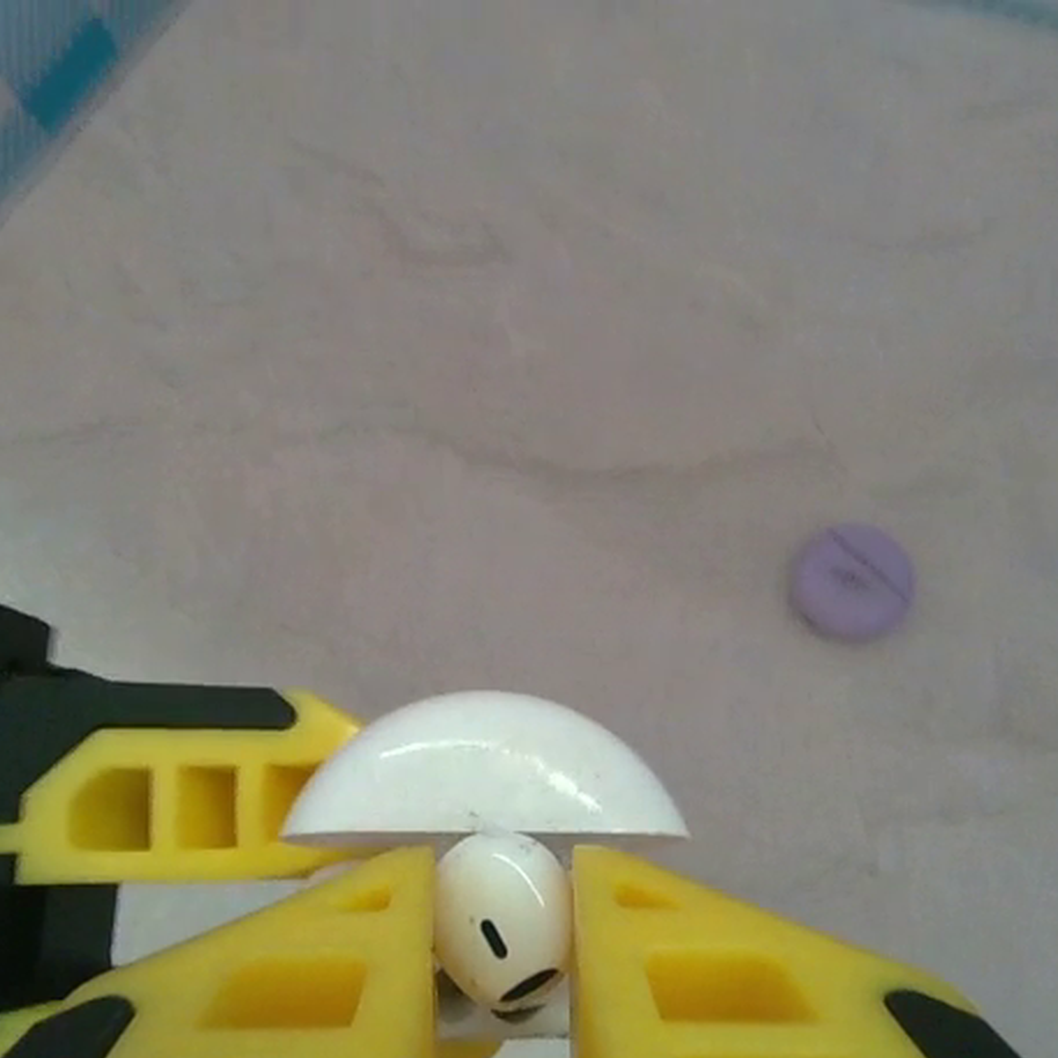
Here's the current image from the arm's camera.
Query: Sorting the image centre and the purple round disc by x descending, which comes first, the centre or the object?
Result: The object
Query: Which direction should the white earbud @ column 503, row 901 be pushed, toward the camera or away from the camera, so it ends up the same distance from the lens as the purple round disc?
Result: Away from the camera
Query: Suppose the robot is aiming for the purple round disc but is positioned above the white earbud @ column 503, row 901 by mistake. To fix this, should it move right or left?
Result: Right
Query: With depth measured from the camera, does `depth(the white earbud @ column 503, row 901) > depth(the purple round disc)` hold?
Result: No
